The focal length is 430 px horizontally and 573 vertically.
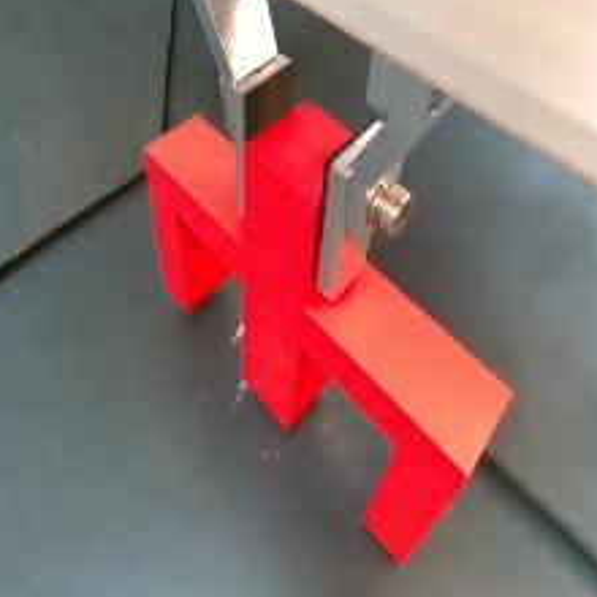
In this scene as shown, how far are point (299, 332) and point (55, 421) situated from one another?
13.0cm

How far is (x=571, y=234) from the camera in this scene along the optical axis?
190mm

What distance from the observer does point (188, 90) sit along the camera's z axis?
29.3cm

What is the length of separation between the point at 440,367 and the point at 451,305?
72 mm

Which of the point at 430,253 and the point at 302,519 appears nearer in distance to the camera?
the point at 302,519

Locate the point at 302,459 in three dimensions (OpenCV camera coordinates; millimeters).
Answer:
(2, 57, 199)

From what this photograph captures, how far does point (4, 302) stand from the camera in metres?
0.232

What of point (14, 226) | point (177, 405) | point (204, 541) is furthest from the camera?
point (14, 226)

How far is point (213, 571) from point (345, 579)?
0.180ft

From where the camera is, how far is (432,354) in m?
0.144

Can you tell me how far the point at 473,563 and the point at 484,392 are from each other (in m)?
0.076

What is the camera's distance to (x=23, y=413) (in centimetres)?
19.8

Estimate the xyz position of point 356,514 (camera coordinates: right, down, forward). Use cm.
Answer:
(2.6, 7.2, 18.7)

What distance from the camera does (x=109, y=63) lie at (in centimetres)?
27.7

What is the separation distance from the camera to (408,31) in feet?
0.236

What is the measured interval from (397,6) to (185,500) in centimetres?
16.6

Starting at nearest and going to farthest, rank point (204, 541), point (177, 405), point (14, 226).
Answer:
point (204, 541), point (177, 405), point (14, 226)

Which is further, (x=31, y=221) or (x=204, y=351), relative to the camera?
(x=31, y=221)

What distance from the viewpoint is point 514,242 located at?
199mm

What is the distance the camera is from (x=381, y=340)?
14.5 centimetres

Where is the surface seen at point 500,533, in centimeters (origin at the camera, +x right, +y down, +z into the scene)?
(8.9, 7.7, 18.8)

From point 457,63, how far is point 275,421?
161 mm

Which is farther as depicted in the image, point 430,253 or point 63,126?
point 63,126
